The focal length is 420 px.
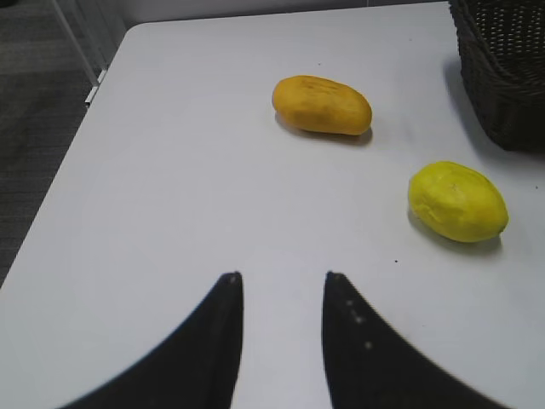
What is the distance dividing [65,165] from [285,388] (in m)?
0.321

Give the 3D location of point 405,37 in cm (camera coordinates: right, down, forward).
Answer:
(17.2, -19.7, 54.6)

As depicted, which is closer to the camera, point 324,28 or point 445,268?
point 445,268

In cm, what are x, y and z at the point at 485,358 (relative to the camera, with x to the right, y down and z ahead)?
(15.2, 12.0, 30.2)

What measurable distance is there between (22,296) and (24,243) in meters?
0.056

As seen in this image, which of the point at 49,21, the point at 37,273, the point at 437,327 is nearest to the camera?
the point at 437,327

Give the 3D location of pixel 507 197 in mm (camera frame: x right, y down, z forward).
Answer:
(213, 6, 384)

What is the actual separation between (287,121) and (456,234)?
20.0 cm

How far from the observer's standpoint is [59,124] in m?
1.634

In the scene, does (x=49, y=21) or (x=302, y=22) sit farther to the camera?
(x=49, y=21)

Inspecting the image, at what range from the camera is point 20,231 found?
53.00 inches

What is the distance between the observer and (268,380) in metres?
0.302

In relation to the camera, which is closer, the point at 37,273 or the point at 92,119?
the point at 37,273

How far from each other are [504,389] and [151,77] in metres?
0.488

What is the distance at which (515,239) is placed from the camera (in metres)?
0.358

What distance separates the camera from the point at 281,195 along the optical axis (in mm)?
400

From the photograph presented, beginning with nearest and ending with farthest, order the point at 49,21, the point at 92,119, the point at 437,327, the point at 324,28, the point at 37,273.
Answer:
1. the point at 437,327
2. the point at 37,273
3. the point at 92,119
4. the point at 324,28
5. the point at 49,21

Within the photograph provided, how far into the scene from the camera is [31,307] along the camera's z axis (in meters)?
0.352

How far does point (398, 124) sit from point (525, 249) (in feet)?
0.565

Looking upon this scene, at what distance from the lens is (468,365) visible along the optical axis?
29.9 centimetres

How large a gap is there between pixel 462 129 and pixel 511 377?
9.59 inches

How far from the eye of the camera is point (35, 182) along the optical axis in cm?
146.1

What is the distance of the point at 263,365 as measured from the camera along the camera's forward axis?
1.010 ft
